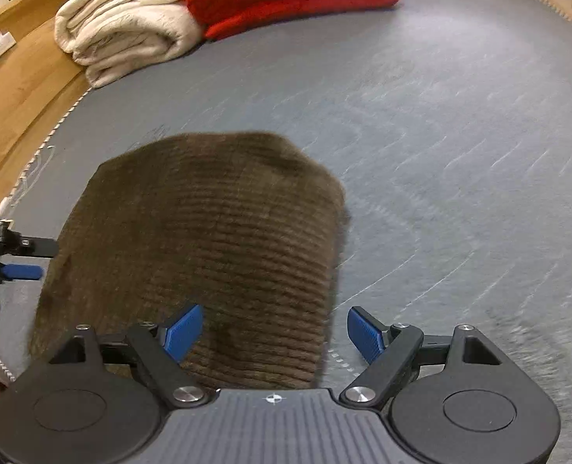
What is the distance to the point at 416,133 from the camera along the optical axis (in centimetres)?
28.7

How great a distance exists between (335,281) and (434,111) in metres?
0.248

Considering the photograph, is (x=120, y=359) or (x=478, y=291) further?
(x=478, y=291)

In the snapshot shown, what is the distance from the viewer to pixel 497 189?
0.730 feet

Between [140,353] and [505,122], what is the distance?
404 mm

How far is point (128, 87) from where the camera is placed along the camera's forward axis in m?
0.728

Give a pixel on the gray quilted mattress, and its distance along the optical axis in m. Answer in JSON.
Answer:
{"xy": [453, 154], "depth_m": 0.258}

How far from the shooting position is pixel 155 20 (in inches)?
24.58

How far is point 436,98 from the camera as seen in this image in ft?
1.036

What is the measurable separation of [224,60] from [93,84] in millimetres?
705

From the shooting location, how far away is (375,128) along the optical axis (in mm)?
308

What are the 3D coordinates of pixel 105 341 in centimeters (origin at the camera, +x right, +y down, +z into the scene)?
(-6.0, 3.7, 7.9)

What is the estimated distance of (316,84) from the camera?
0.397 metres

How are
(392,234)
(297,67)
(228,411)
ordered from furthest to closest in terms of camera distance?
(297,67) → (392,234) → (228,411)

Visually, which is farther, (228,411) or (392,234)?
(392,234)

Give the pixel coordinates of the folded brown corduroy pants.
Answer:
(207, 252)

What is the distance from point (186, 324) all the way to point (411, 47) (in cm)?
55.1

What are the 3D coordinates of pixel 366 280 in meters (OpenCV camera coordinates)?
(0.061, 0.036, 0.214)

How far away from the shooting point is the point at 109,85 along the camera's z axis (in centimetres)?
86.7
